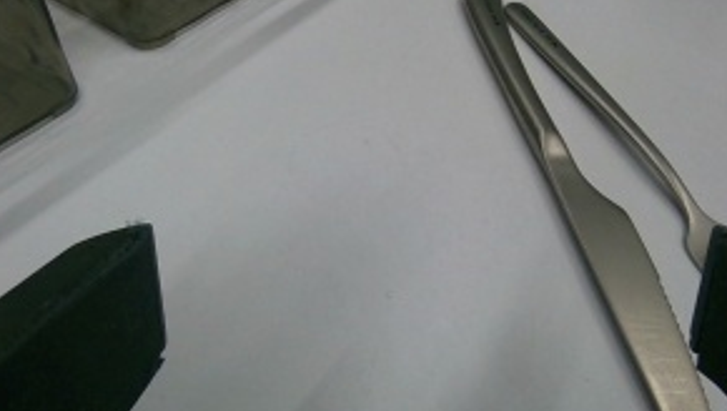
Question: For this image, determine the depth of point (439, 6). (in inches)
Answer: 10 inches.

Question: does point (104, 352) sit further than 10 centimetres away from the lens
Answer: No.

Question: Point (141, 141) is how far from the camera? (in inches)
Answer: 7 inches.

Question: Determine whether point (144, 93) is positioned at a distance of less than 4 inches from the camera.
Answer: No.

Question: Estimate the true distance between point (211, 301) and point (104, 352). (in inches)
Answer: 3 inches.

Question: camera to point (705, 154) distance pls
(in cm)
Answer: 20 centimetres.

